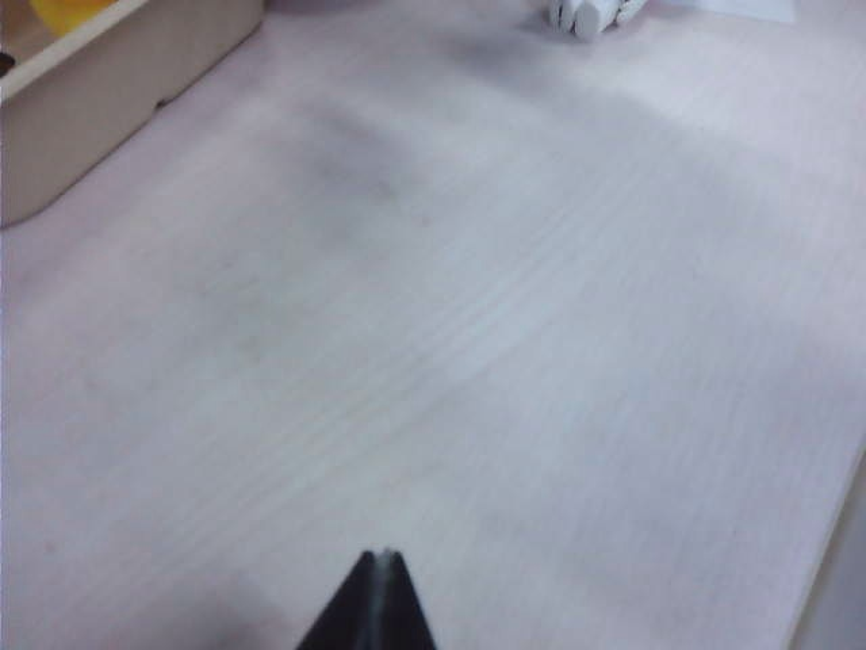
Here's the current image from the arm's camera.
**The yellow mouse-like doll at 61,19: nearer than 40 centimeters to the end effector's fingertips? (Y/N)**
Y.

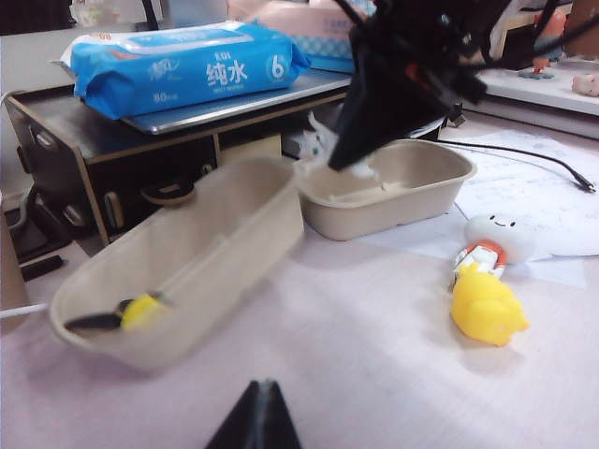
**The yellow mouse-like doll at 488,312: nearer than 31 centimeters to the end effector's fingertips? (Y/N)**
Y.

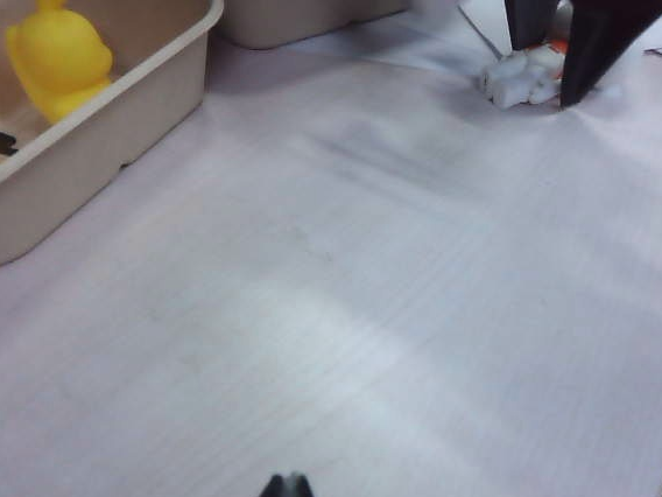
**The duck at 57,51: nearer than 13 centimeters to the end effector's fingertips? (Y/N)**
N.

